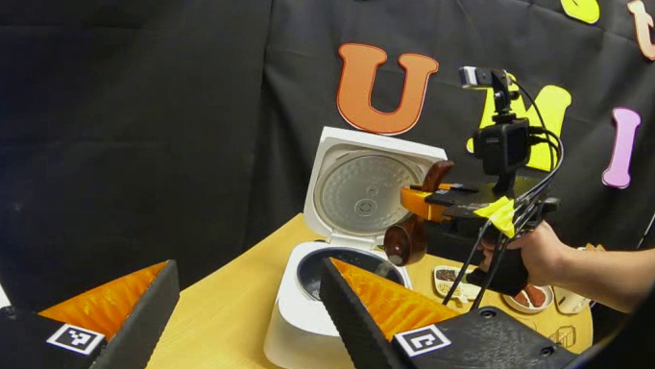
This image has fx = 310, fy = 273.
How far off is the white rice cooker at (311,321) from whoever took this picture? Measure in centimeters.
33.8 cm
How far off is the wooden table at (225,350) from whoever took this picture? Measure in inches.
15.6 in
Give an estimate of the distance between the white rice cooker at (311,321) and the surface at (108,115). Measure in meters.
0.588 m
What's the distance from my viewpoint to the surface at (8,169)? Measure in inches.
13.5 in
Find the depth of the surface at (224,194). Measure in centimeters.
92.3 cm
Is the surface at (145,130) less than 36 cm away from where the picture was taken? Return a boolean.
False
